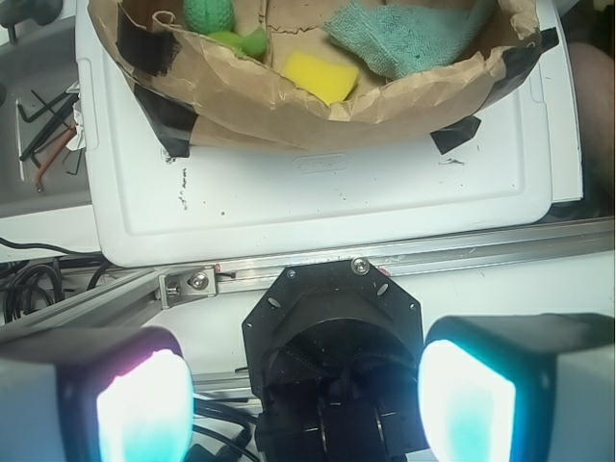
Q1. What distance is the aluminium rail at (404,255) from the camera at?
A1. 26.3cm

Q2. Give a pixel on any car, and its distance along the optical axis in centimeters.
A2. no car in this image

